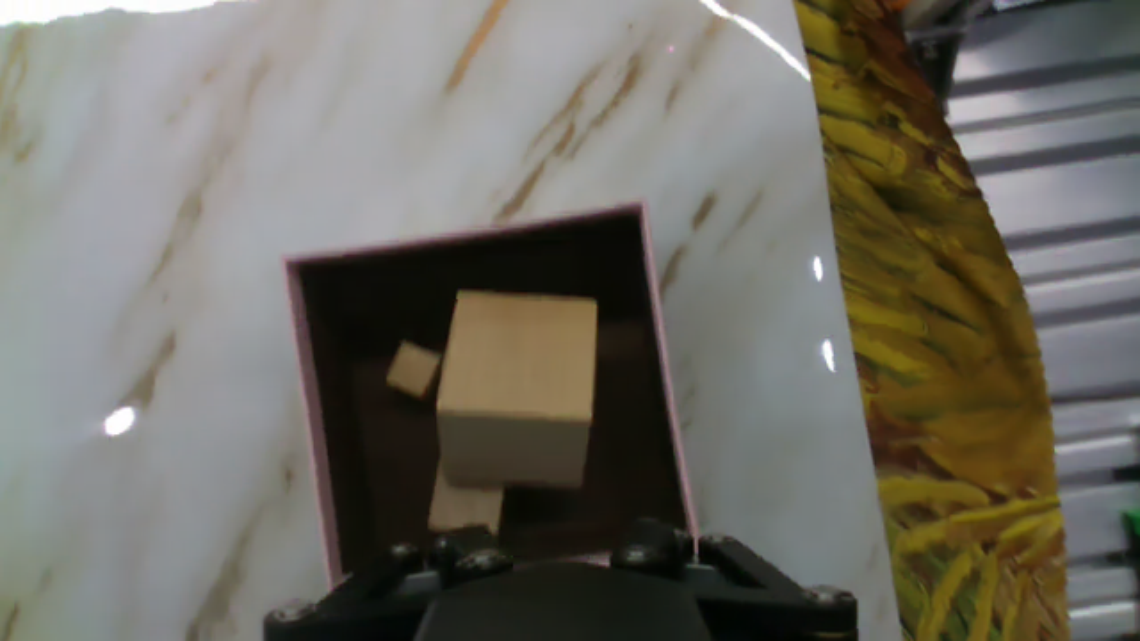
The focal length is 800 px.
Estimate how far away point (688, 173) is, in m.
0.388
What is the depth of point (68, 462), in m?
0.381
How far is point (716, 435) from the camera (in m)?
0.385
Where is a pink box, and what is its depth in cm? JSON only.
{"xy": [663, 383], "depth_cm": 33.5}
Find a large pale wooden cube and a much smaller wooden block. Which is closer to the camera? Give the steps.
Large pale wooden cube: at (517, 387), depth ~ 31.0 cm
Much smaller wooden block: at (414, 367), depth ~ 36.3 cm
Comparison: 31.0 < 36.3
Closer: large pale wooden cube
